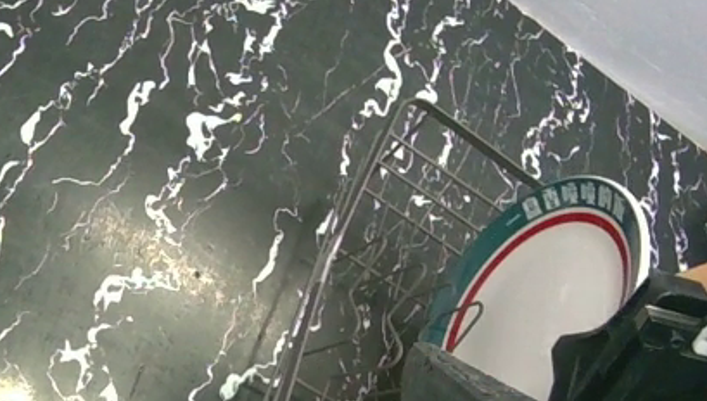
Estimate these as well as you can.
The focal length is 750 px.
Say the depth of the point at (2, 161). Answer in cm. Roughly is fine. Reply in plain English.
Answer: The point at (2, 161) lies at roughly 47 cm from the camera.
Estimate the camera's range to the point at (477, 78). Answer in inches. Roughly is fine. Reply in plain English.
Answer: Seen from the camera, the point at (477, 78) lies at a depth of 30 in.
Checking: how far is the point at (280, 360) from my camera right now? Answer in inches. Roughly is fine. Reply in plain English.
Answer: Seen from the camera, the point at (280, 360) lies at a depth of 21 in.
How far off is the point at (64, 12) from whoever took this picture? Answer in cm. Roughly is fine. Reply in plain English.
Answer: The distance from the camera to the point at (64, 12) is 53 cm.
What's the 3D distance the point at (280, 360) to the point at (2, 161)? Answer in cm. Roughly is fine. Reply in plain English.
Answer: A string stretched from the point at (280, 360) to the point at (2, 161) would measure 24 cm.
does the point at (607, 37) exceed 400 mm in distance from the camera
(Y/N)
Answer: Y
